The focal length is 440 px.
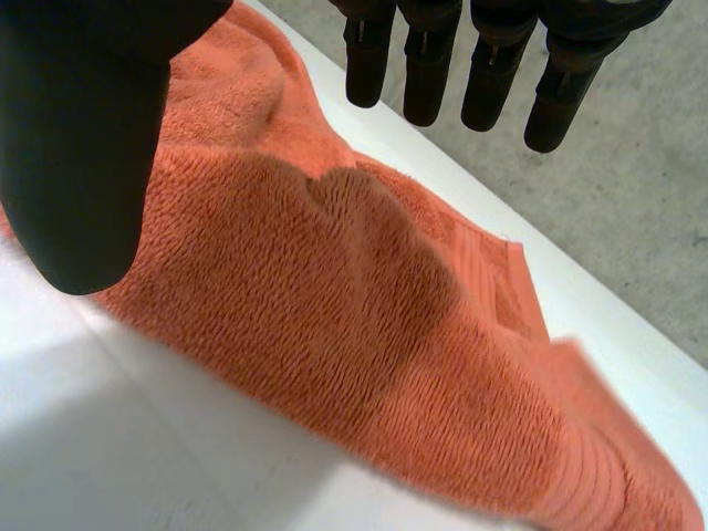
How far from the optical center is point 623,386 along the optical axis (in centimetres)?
38.8

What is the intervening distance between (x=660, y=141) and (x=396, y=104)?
0.32 meters

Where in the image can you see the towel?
(365, 321)

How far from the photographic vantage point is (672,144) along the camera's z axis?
1.557 ft

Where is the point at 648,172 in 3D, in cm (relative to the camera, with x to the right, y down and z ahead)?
(34.0, -10.2, 49.2)

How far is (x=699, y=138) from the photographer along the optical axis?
463 mm

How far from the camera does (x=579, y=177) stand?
0.53 meters

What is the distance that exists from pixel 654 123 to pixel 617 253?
0.500ft

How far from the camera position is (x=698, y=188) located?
47.4 cm

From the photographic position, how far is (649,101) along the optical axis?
0.47m

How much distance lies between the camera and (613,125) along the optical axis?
49.5cm

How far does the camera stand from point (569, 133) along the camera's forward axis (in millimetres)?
519

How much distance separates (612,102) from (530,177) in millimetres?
119

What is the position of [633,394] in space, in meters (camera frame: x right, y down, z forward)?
(0.255, 0.119, 0.388)

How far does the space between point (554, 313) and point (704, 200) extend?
0.777 ft
